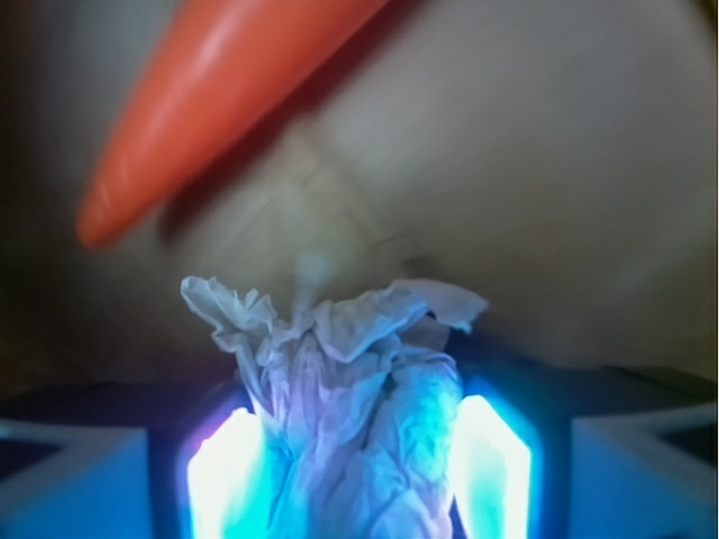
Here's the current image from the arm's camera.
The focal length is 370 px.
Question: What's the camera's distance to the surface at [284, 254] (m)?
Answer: 0.095m.

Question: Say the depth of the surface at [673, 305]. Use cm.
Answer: 9.5cm.

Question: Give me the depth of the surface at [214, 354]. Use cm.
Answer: 10.1cm.

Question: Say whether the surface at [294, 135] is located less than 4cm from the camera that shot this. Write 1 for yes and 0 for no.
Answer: 0

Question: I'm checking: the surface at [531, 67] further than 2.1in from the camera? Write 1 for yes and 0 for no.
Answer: 1

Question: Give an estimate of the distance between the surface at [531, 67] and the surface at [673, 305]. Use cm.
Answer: 7.5cm.

